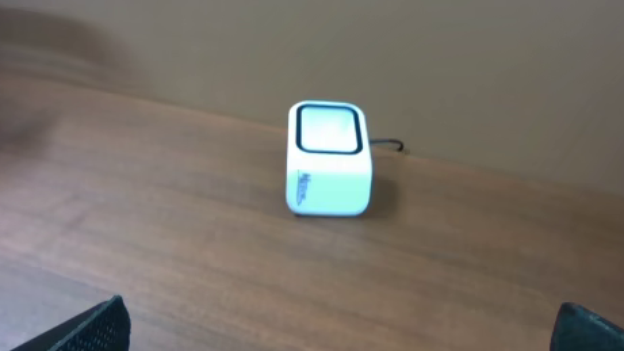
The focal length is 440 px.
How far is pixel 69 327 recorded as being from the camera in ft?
0.267

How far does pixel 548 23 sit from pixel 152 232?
1.632 feet

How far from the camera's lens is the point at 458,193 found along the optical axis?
0.533 metres

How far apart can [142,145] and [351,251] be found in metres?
0.336

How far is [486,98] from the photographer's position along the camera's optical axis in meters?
0.561

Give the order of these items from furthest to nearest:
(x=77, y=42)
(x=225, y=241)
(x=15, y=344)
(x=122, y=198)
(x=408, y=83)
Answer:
(x=77, y=42) → (x=408, y=83) → (x=122, y=198) → (x=225, y=241) → (x=15, y=344)

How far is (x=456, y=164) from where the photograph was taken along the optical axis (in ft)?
1.985

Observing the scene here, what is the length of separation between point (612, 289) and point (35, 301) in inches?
19.18

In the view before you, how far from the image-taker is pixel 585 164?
552 millimetres

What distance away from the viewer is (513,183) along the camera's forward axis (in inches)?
22.21

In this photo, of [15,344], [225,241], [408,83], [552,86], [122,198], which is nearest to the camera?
[15,344]

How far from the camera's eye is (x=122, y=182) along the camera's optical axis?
0.511 meters

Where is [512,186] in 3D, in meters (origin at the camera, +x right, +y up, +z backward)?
(0.263, -0.014, -0.560)

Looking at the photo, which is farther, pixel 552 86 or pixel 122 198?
pixel 552 86

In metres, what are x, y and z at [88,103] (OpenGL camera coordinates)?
(-0.357, 0.116, -0.724)

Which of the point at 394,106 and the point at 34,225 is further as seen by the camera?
the point at 394,106

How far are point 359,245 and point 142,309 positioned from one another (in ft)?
0.647

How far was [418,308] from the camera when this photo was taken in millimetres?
358

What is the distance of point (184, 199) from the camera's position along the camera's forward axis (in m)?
0.486

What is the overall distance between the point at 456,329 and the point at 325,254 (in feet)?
0.442

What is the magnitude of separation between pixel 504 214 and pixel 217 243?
12.55 inches

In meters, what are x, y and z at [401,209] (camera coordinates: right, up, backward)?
(0.102, -0.038, -0.493)

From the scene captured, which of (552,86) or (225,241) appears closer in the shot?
(225,241)
